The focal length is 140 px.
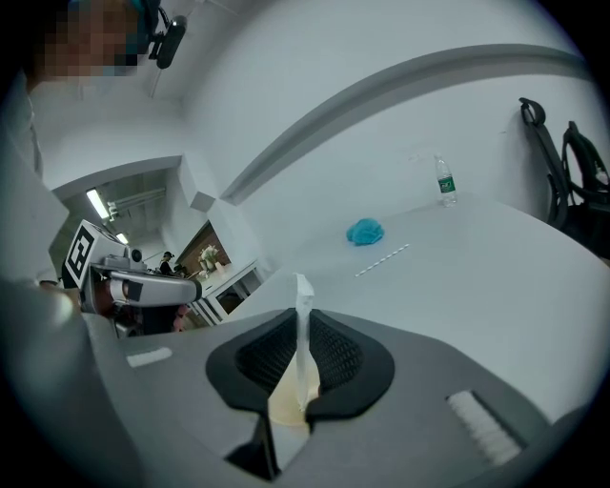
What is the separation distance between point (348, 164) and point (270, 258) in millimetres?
1195

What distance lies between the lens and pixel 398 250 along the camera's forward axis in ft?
1.290

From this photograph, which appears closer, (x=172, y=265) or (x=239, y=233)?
(x=239, y=233)

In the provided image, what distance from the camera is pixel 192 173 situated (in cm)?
114.8

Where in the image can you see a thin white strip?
[303, 291]

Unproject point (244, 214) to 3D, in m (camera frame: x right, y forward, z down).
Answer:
(-0.654, 1.450, -0.285)

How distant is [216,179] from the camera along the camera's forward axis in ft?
4.129

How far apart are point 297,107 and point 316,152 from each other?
0.313 metres

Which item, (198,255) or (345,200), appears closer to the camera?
(345,200)

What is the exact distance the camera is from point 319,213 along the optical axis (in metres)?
1.057

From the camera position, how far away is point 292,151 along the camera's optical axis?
943 millimetres

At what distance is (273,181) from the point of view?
112.4 cm

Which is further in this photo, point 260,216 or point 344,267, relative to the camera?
point 260,216

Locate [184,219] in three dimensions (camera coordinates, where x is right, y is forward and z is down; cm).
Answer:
(-236.3, 230.0, -42.8)

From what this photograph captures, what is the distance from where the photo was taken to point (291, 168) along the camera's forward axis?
1002 mm

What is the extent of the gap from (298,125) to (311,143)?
14.7cm

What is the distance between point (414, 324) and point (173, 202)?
3712 millimetres

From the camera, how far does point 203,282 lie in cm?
130.3
